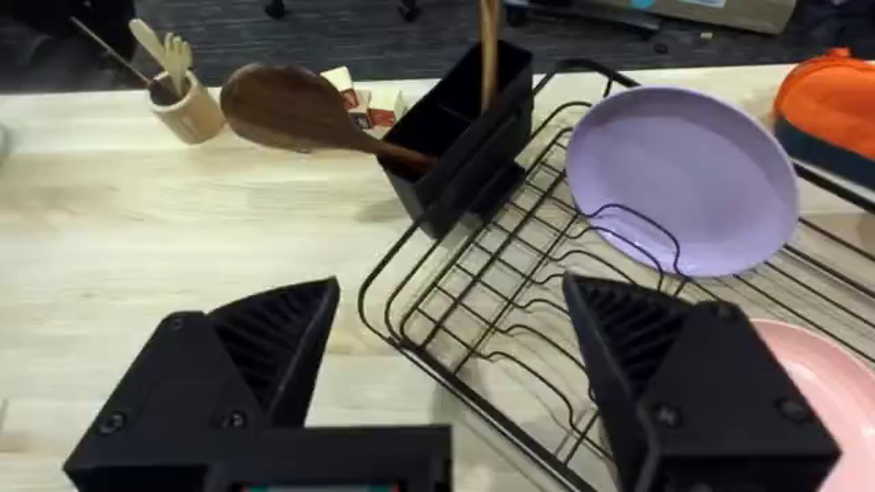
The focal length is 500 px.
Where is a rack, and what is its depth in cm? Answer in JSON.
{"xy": [462, 291], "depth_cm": 46.6}
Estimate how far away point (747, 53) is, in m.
1.750
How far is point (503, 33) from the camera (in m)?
1.886
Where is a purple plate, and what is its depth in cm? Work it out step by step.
Pixel: (673, 156)
Opposite edges: (575, 128), (789, 235)
Size in the image = √((789 - 575)² + (235 - 128)²) = 239 px
Physical size ≈ 17.5 cm
Distance = focal length · physical size / size in the image = 500 · 17.5 / 239 = 36.6 cm
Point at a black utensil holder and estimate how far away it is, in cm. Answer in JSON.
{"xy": [475, 142], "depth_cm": 40.6}
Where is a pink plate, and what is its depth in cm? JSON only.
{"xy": [834, 380], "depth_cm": 37.1}
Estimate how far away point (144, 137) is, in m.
0.587
